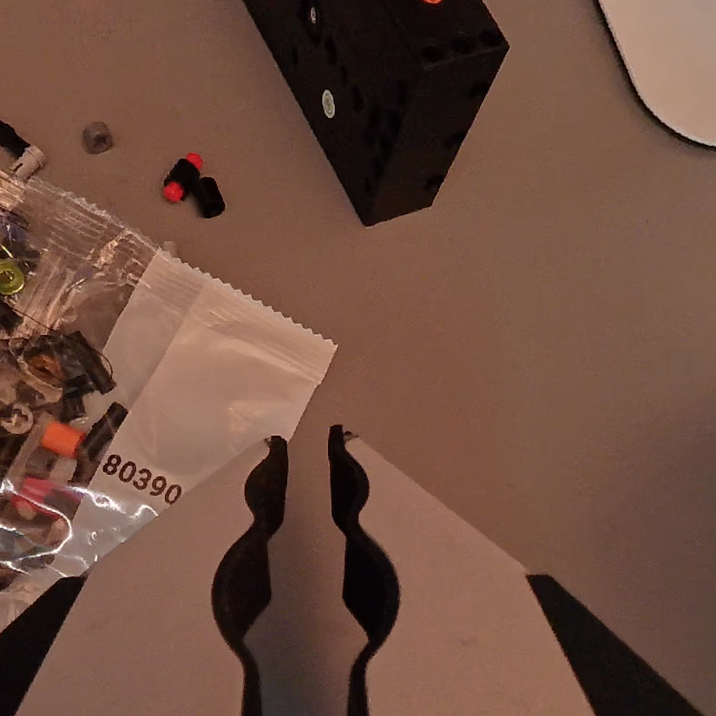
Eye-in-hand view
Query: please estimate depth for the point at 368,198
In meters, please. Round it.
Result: 0.22m.
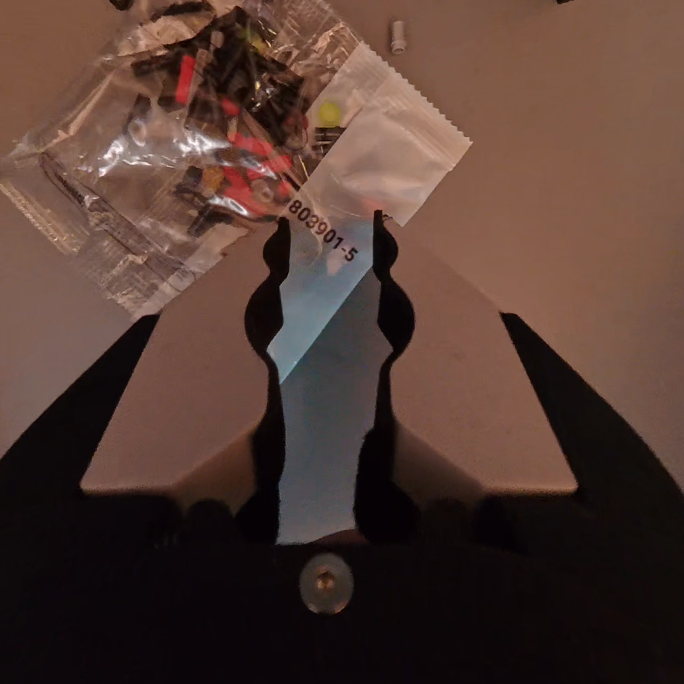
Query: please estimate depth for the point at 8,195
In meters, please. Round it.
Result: 0.16m.
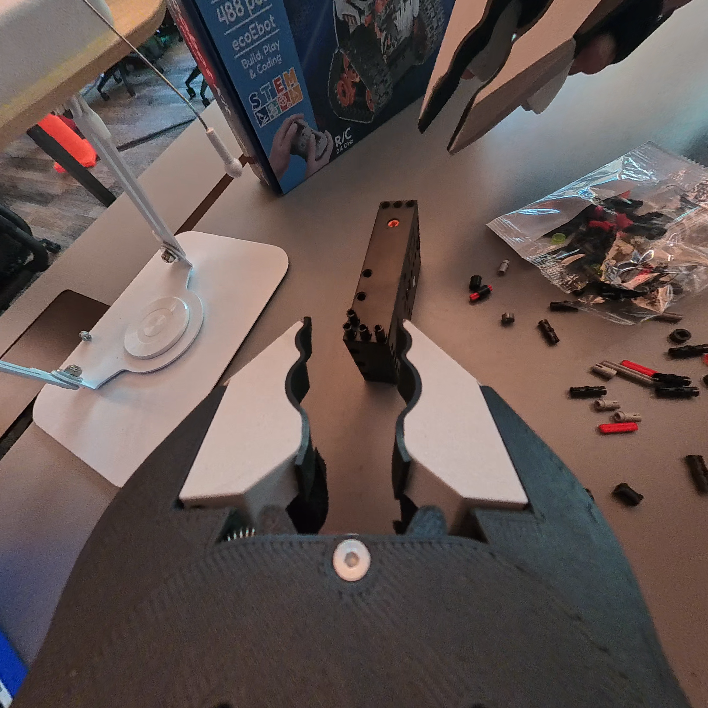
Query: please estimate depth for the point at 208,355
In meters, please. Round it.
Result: 0.24m.
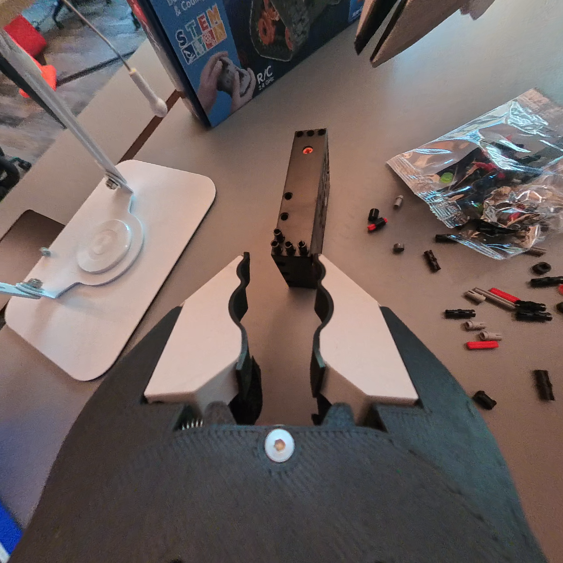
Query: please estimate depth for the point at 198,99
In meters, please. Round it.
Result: 0.26m.
